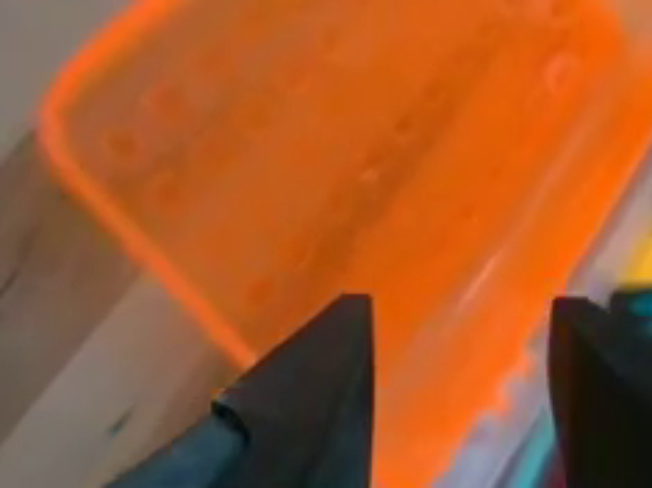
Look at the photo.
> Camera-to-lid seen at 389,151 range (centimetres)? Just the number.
27.1
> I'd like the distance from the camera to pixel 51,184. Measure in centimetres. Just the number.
22.6
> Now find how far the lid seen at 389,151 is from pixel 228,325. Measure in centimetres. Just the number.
7.4
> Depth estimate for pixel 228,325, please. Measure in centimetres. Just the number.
23.9
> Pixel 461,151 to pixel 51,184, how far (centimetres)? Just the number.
12.5
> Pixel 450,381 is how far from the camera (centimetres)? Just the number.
26.4
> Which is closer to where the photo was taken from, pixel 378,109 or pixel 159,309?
pixel 159,309
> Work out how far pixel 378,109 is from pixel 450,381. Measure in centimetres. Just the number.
8.4
